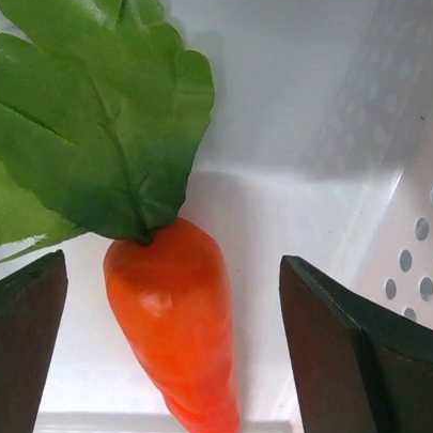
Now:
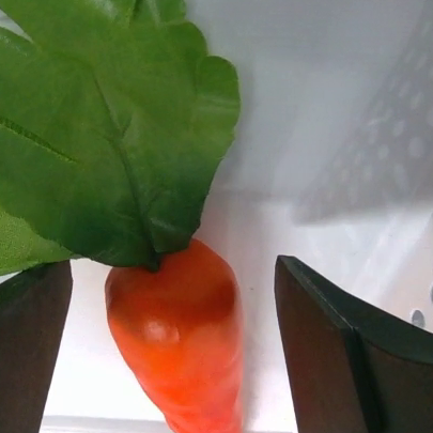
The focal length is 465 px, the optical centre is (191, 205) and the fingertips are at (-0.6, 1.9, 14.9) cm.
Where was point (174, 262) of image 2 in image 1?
[164, 236]
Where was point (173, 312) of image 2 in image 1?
[165, 283]
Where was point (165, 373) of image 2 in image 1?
[160, 340]
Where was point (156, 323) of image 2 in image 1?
[150, 292]
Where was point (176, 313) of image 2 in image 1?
[168, 284]
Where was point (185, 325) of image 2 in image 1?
[176, 295]
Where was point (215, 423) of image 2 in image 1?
[210, 400]
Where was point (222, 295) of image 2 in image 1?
[210, 269]
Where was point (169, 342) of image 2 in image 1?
[162, 311]
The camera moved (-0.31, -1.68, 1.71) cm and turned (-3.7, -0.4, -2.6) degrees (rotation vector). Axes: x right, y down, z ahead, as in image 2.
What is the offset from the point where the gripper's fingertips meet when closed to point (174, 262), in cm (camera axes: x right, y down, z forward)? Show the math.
Match in image 1: (164, 236)
Lens distortion: small
Corrected for the turn = (164, 236) rotated by (3.7, 0.4, 2.6) degrees = (167, 205)
Shift in y = 205 − 262 = -57 px
Pixels from centre = 205 − 205 = 0 px
Depth = (focal length × move down − pixels from centre × move ahead) / shift = (465 × (-1.68) − 0 × 1.71) / (-57) = (-781.2 − 0) / (-57) = -781.2 / (-57) = 13.7 cm
Right of the camera = (x − centre x) × depth / focal length = (174 − 191) × 13.7 / 465 = -0.5 cm
Down from the camera = (y − centre y) × depth / focal length = (262 − 205) × 13.7 / 465 = 1.7 cm
From the fingertips = (right, down, depth) − fingertips = (-0.5, 1.7, 13.7) − (-0.6, 1.9, 14.9) = (0.1, -0.2, -1.2) cm
Would closing now pinch that exact spot? maybe
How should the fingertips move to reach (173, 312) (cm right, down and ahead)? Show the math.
Match in image 1: (165, 283)
Lens distortion: small
Corrected for the turn = (165, 283) rotated by (3.7, 0.4, 2.6) degrees = (166, 251)
Shift in y = 251 − 312 = -61 px
Pixels from centre = 251 − 205 = 46 px
Depth = (focal length × move down − pixels from centre × move ahead) / shift = (465 × (-1.68) − 46 × 1.71) / (-61) = (-781.2 − 78.66) / (-61) = -859.86 / (-61) = 14.1 cm
Right of the camera = (x − centre x) × depth / focal length = (173 − 191) × 14.1 / 465 = -0.5 cm
Down from the camera = (y − centre y) × depth / focal length = (312 − 205) × 14.1 / 465 = 3.2 cm
From the fingertips = (right, down, depth) − fingertips = (-0.5, 3.2, 14.1) − (-0.6, 1.9, 14.9) = (0.1, 1.3, -0.8) cm
Would closing now pinch that exact spot? yes
